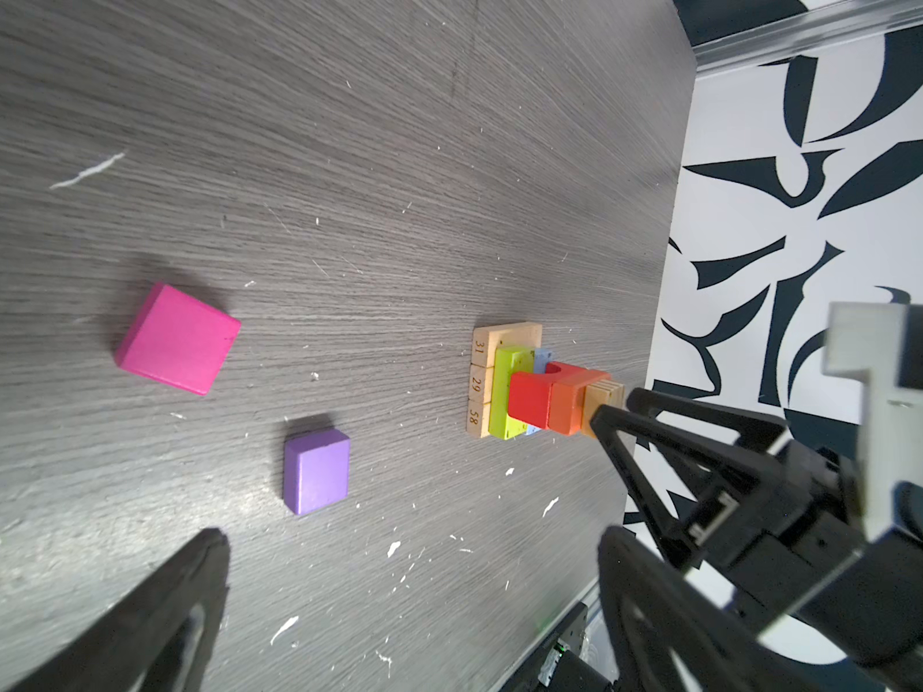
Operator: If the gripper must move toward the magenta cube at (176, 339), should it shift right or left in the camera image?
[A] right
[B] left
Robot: B
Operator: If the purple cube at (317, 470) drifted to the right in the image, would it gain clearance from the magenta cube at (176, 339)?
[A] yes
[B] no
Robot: A
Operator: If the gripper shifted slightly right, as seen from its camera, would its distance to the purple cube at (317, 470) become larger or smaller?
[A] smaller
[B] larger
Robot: B
